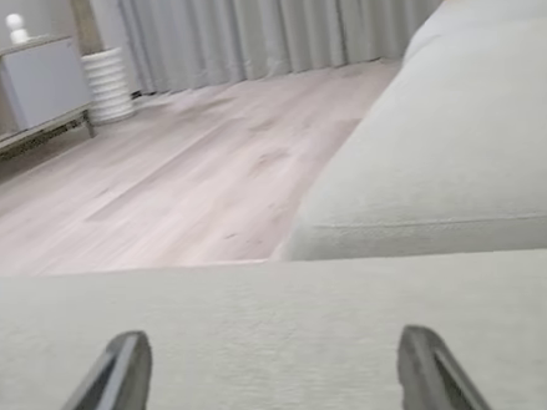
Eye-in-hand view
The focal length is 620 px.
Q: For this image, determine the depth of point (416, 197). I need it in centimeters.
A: Roughly 59.0 centimeters from the viewpoint.
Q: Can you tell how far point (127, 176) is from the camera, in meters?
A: Maybe 2.305 meters.
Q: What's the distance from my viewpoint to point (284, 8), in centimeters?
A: Depth: 371.8 centimeters.
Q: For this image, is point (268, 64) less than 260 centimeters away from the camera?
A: no
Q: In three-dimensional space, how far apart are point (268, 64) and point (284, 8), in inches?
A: approx 12.8 inches
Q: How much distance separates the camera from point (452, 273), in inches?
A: 14.4 inches from the camera.
